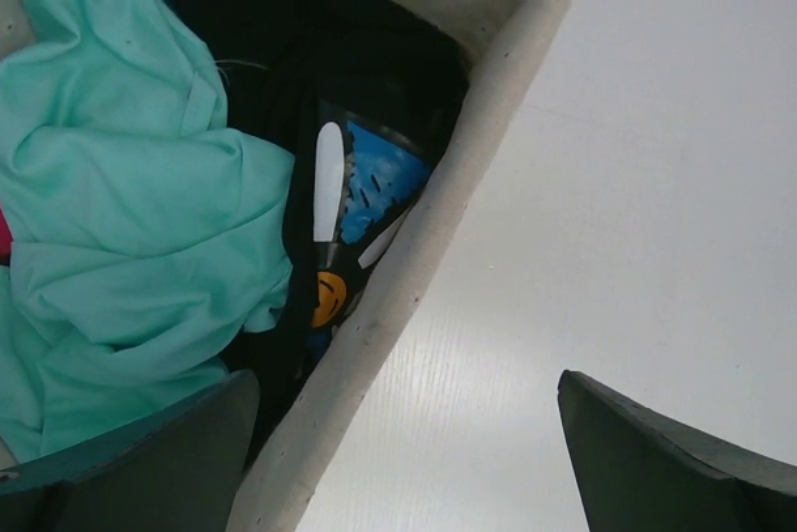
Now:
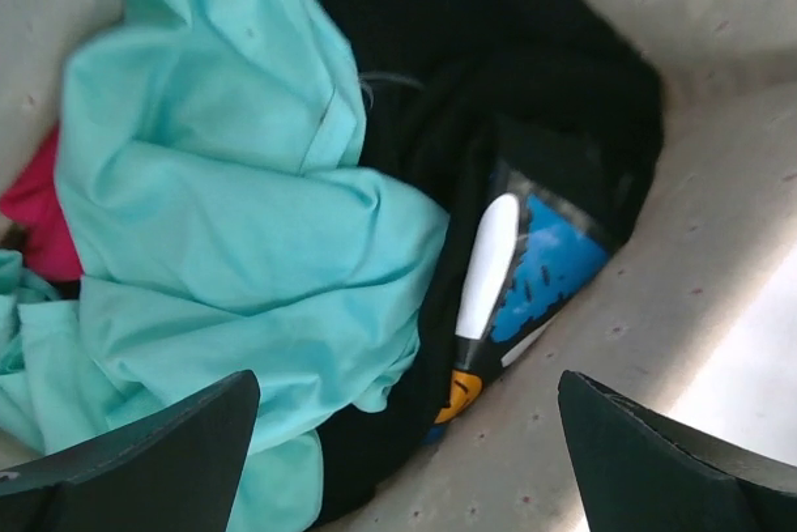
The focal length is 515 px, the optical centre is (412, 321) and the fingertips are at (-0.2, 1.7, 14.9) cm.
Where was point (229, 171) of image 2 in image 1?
[120, 140]
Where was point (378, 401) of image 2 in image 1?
[266, 321]
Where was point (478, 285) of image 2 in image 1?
[322, 198]
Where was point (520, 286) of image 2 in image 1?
[357, 195]
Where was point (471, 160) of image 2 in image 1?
[304, 108]
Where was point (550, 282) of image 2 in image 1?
[381, 189]
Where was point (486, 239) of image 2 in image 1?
[321, 161]
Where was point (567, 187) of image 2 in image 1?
[379, 113]
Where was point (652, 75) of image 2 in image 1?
[449, 41]
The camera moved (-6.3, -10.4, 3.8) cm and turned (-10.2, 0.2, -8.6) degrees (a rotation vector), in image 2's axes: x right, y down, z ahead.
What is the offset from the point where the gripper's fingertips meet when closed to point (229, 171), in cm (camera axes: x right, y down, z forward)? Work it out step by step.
Same point in image 1: (120, 140)
Lens distortion: small
Corrected for the turn = (120, 140) rotated by (10.2, -0.2, 8.6) degrees = (131, -19)
Shift in y = -19 - 171 = -190 px
Pixels from centre = -19 - 321 = -340 px
Depth = (focal length * move down - pixels from centre * move ahead) / shift = (515 * (-10.4) - (-340) * 3.8) / (-190) = (-5356 - (-1292)) / (-190) = -4064 / (-190) = 21.4 cm
Right of the camera = (x - centre x) * depth / focal length = (229 - 412) * 21.4 / 515 = -7.6 cm
Down from the camera = (y - centre y) * depth / focal length = (171 - 321) * 21.4 / 515 = -6.2 cm
From the fingertips = (right, down, depth) - fingertips = (-7.6, -6.2, 21.4) - (-0.2, 1.7, 14.9) = (-7.4, -7.9, 6.5) cm
If I closed now, would that point be between the fingertips? no
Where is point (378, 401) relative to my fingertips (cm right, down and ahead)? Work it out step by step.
Same point in image 1: (266, 321)
Lens distortion: small
Corrected for the turn = (266, 321) rotated by (10.2, -0.2, 8.6) degrees = (270, 206)
Shift in y = 206 - 401 = -195 px
Pixels from centre = 206 - 321 = -115 px
Depth = (focal length * move down - pixels from centre * move ahead) / shift = (515 * (-10.4) - (-115) * 3.8) / (-195) = (-5356 - (-437)) / (-195) = -4919 / (-195) = 25.2 cm
Right of the camera = (x - centre x) * depth / focal length = (378 - 412) * 25.2 / 515 = -1.7 cm
Down from the camera = (y - centre y) * depth / focal length = (401 - 321) * 25.2 / 515 = 3.9 cm
From the fingertips = (right, down, depth) - fingertips = (-1.7, 3.9, 25.2) - (-0.2, 1.7, 14.9) = (-1.5, 2.2, 10.3) cm
If I closed now, would that point be between the fingertips? no
